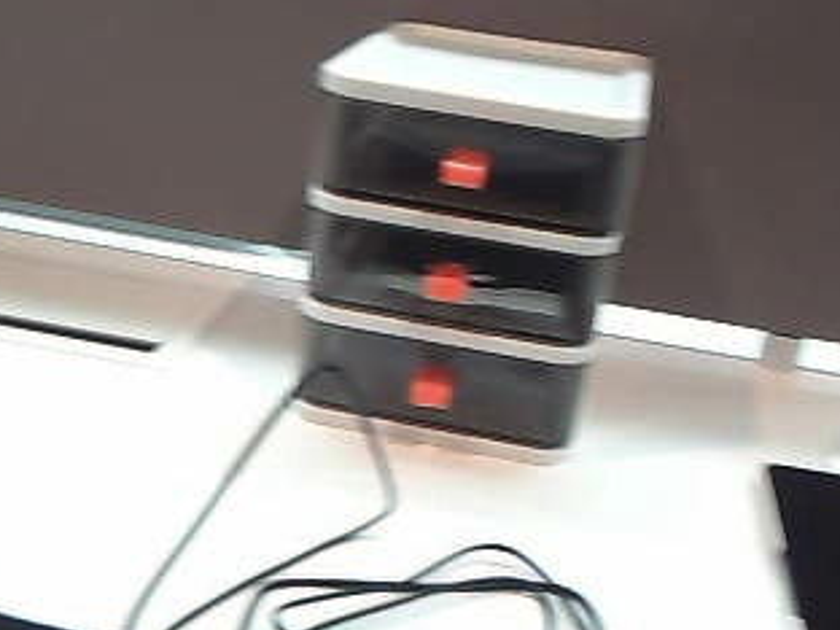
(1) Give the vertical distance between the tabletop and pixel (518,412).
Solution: 1.9 centimeters
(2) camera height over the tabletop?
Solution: 24.9 centimeters
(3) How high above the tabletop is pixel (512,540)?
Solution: 0.0 centimeters
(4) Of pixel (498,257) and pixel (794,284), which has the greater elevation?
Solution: Pixel (498,257)
